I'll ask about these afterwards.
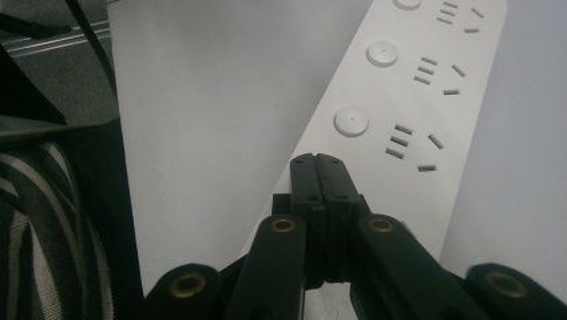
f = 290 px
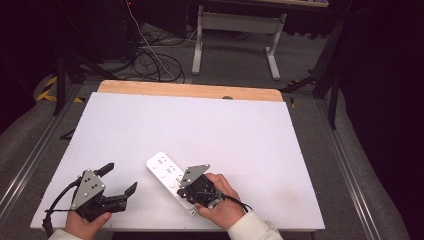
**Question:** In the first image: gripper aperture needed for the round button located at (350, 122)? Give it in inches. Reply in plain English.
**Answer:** Roughly 0.6 in.

